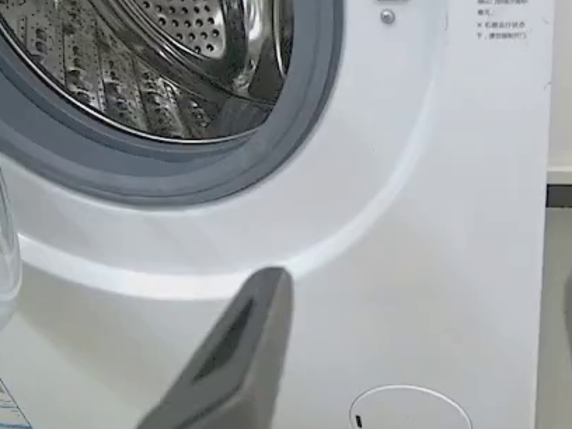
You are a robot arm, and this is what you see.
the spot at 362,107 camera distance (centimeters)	47
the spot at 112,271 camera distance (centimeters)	63
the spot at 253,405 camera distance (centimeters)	9
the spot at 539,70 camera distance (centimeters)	40
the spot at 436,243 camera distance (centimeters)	50
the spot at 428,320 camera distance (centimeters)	54
